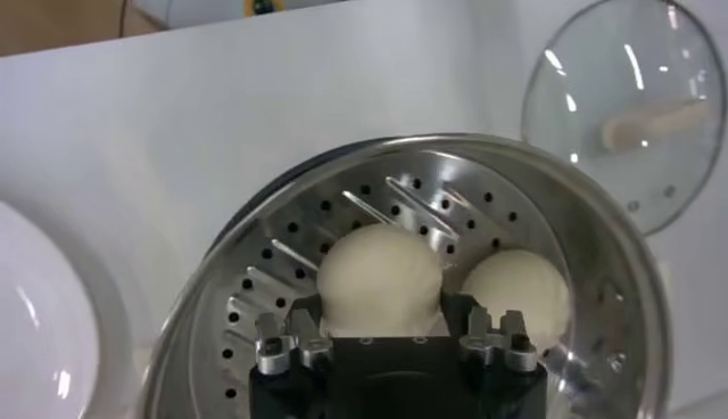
[request] Which of the two, the baozi near (379, 279) or point (137, 64), is further from the camera?
[reply] point (137, 64)
[request] How much deeper does point (712, 216) sit in the image than point (298, 181)? (in mm) No need to be exact.
[reply] 310mm
[request] Can you tell if point (192, 260) is more than 290mm away from the camera?
[reply] yep
[request] From the camera, how far is point (29, 328)? (in mm) No need to be exact.
[reply] 339mm
[request] Estimate the camera's range to point (106, 222). (in mm) No need to be exact.
[reply] 347mm
[request] Camera-to-point (65, 109) range? (in mm) No need to be exact.
[reply] 327mm
[request] how far away is point (29, 328) from the baozi near (379, 279)
(in mm) No need to be exact.
[reply] 345mm
